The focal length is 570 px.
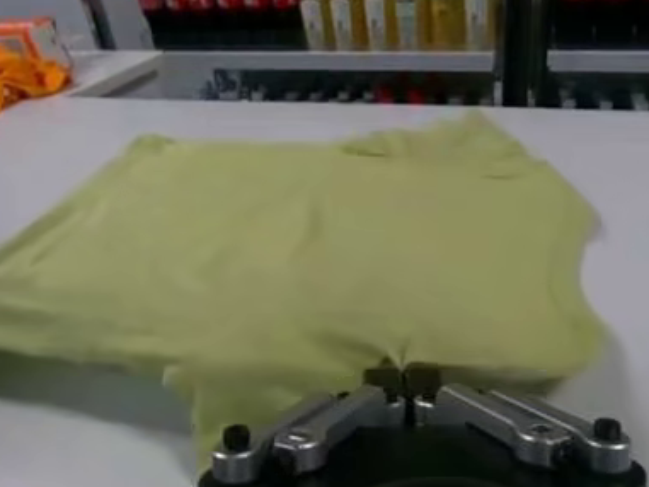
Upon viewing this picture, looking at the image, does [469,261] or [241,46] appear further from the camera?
[241,46]

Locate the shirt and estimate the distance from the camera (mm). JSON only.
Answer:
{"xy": [317, 240], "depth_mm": 486}

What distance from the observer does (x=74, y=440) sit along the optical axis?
0.348 m

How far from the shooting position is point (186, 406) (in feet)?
1.172

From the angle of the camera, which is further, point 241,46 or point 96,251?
point 241,46

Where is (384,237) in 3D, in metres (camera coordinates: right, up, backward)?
(0.052, 0.005, -0.477)

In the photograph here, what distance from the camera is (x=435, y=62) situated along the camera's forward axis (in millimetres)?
1179

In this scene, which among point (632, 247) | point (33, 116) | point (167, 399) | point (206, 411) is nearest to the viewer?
point (206, 411)

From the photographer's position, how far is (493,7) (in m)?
1.113

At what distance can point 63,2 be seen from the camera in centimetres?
213.5

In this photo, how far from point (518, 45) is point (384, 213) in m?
0.690

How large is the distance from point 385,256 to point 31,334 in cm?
25.0

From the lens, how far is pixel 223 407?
320 mm

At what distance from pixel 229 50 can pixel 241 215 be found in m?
0.959

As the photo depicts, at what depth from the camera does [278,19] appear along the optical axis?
4.302 ft

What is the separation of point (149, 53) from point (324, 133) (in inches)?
25.24

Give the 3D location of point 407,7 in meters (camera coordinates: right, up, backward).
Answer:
(0.176, 0.491, -1.171)

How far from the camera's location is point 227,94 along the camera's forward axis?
1.549m
